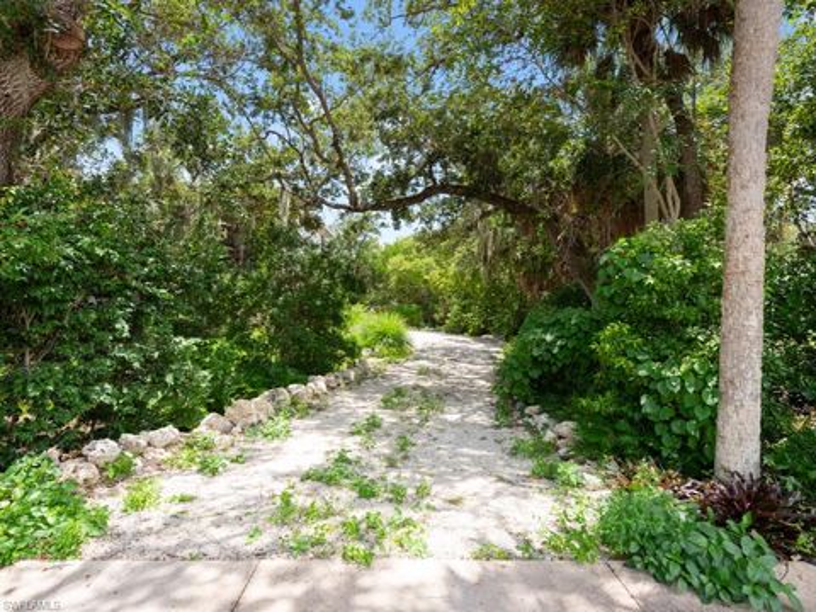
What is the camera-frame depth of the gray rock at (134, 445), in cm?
348.2
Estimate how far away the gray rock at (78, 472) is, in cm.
303.2
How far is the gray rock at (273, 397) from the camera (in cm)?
525.4
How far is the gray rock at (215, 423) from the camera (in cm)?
420.7
